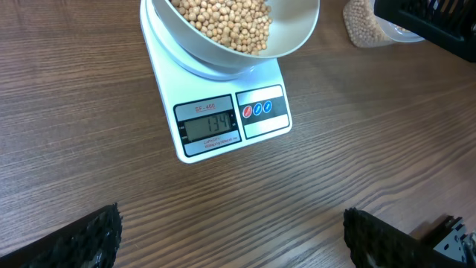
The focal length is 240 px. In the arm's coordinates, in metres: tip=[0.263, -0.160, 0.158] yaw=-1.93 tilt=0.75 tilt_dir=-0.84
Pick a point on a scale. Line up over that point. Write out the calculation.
Scale: at (227, 105)
Where the gripper would land: (171, 195)
Gap right in the image ≈ 0.052 m
Gap up in the image ≈ 0.098 m
Image right, in the arm's axes = (cos(yaw), sin(yaw)) = (cos(-1.93), sin(-1.93)) = (-0.352, -0.936)
Image up, in the arm's axes = (-sin(yaw), cos(yaw)) = (0.936, -0.352)
Move = gap right × image right + gap up × image up = 0.052 × (-0.352, -0.936) + 0.098 × (0.936, -0.352) = (0.073, -0.083) m
New position = tip + move = (0.263, -0.160) + (0.073, -0.083) = (0.336, -0.243) m
Distance to move = √(0.073² + (-0.083)²) = 0.111 m
Already lined up (within 0.02 m)? 0.111 ≥ 0.02, so no
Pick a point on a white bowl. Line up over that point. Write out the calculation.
White bowl: at (294, 13)
Where the gripper would land: (171, 195)
Gap right in the image ≈ 0.106 m
Gap up in the image ≈ 0.193 m
Image right, in the arm's axes = (cos(yaw), sin(yaw)) = (cos(-1.93), sin(-1.93)) = (-0.352, -0.936)
Image up, in the arm's axes = (-sin(yaw), cos(yaw)) = (0.936, -0.352)
Move = gap right × image right + gap up × image up = 0.106 × (-0.352, -0.936) + 0.193 × (0.936, -0.352) = (0.143, -0.167) m
New position = tip + move = (0.263, -0.160) + (0.143, -0.167) = (0.406, -0.327) m
Distance to move = √(0.143² + (-0.167)²) = 0.220 m
Already lined up (within 0.02 m)? 0.220 ≥ 0.02, so no
